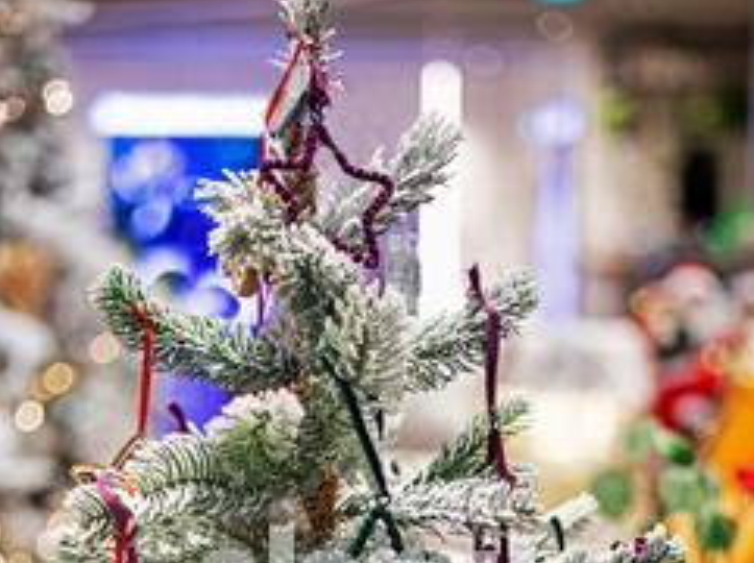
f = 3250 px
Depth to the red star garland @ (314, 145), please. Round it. Around 1.5 m.
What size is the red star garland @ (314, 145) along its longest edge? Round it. Around 0.1 m.
